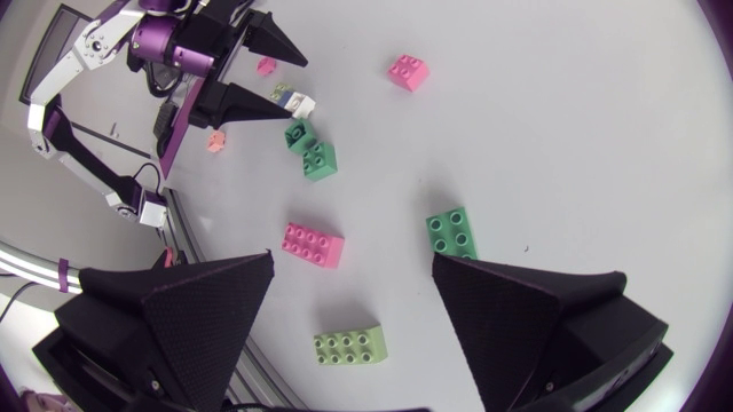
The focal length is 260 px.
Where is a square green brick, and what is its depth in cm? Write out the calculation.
Location: (318, 156)
Endpoints: (316, 144), (322, 178)
Span in the image = sqrt((322 - 316)**2 + (178 - 144)**2) = 35 px
Actual span ~ 3.7 cm
Distance from the camera = focal length * actual span / span in the image = 260 * 3.7 / 35 = 27.5 cm
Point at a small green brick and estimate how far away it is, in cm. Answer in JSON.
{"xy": [352, 347], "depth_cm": 19.1}
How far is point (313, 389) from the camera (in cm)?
21.8
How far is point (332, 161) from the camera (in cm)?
27.5
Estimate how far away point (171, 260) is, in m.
0.39
